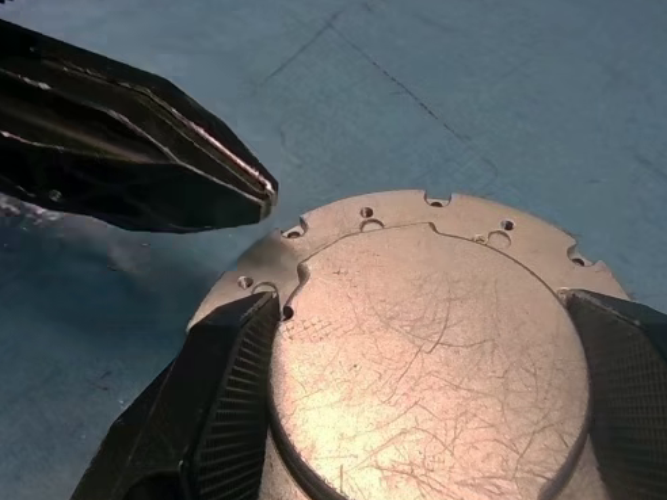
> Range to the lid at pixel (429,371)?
Approx. 9.1 centimetres.
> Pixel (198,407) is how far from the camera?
Approx. 6.8 centimetres.
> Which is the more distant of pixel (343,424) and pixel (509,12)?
Pixel (509,12).
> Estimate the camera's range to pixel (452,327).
Approx. 9.6 centimetres.
